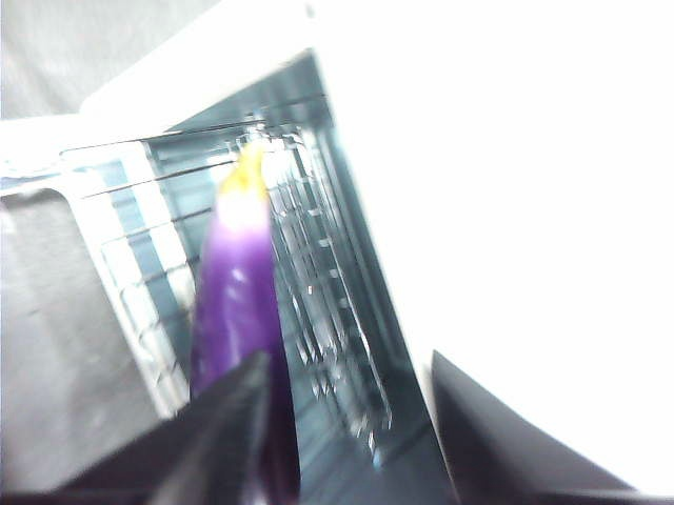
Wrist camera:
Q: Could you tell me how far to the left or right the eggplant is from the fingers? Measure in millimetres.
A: 29 left
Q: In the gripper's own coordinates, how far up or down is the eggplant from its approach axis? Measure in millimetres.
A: 9 up
